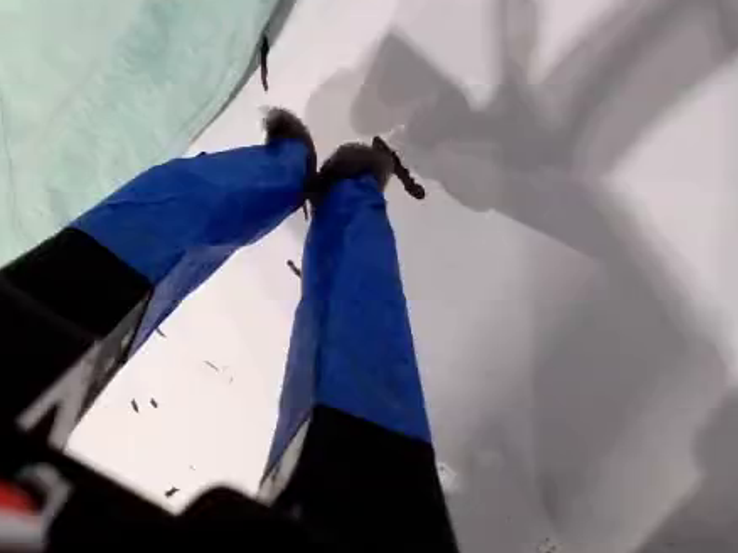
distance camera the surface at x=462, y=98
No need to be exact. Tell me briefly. About 0.16 m.
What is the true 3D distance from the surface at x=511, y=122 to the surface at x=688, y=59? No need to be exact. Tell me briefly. Straight line: 0.03 m.
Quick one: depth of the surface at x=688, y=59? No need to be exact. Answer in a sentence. The surface at x=688, y=59 sits about 0.13 m away.
